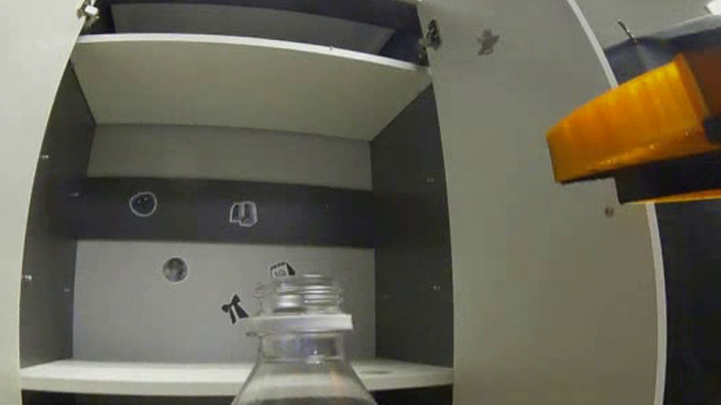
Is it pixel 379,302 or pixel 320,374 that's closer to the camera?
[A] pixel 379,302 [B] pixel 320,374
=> B
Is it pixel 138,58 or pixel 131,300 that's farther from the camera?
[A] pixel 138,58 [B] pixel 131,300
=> B
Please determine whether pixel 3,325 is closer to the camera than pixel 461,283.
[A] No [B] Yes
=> B
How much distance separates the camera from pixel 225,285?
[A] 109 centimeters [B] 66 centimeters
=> B
